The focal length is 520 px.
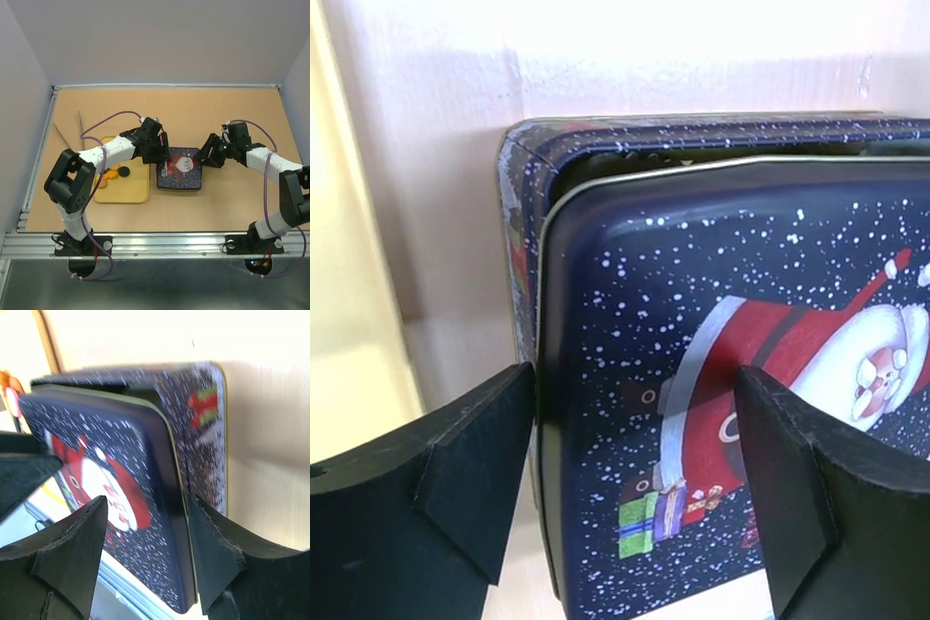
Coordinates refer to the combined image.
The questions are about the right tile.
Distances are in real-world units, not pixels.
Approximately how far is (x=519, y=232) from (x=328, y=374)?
8.0 cm

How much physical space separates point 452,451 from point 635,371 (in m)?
0.053

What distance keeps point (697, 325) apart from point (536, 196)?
2.06 inches

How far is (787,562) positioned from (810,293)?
0.249ft

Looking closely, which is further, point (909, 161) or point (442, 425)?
point (909, 161)

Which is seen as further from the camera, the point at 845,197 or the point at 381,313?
the point at 381,313

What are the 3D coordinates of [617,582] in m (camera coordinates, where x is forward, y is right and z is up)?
(0.171, -0.001, -0.092)

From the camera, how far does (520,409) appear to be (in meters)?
0.136

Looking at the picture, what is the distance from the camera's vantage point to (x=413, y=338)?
0.174 meters

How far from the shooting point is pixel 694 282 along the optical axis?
12.6 cm

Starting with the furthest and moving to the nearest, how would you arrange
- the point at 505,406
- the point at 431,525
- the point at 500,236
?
1. the point at 500,236
2. the point at 505,406
3. the point at 431,525

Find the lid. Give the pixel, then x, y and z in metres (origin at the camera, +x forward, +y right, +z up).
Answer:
(783, 351), at (0.149, 0.048, -0.012)

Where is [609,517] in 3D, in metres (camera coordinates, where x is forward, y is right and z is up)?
(0.155, -0.003, -0.063)

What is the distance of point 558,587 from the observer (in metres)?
0.178

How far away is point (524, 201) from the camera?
0.456 ft

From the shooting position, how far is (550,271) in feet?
0.399

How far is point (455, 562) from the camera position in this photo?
9.4cm

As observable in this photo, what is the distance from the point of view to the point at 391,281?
16.4cm
